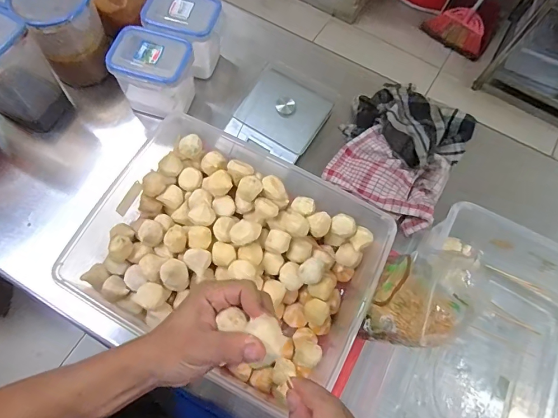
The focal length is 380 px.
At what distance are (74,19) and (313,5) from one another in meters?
1.522

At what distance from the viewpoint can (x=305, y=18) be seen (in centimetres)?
186.4

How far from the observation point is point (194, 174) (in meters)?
0.551

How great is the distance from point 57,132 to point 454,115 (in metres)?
0.747

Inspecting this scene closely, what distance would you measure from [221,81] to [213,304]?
548mm

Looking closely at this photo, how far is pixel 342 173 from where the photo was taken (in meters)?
0.656

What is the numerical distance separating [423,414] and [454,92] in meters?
1.526

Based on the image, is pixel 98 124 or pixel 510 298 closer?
pixel 510 298

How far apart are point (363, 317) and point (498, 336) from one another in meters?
0.270

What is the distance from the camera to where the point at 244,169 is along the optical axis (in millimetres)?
530

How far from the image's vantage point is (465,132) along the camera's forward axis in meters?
0.698

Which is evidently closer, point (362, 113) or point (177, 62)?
point (177, 62)

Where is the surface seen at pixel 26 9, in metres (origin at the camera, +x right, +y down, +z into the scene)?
(-0.394, -0.311, 0.554)

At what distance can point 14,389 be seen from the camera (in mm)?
322

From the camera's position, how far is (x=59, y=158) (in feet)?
2.368

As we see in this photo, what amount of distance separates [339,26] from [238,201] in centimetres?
155.8

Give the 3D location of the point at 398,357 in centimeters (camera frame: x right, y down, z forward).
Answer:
(17.2, 21.6, 56.4)

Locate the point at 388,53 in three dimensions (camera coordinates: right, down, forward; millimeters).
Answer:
(507, -728, 1784)

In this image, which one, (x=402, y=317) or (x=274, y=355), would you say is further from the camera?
(x=402, y=317)

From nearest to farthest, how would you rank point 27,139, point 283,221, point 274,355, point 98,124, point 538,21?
point 274,355
point 283,221
point 27,139
point 98,124
point 538,21

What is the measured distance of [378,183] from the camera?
63.0 cm

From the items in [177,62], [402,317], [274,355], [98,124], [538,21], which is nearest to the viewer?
[274,355]

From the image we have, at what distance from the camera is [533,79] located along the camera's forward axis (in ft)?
5.181
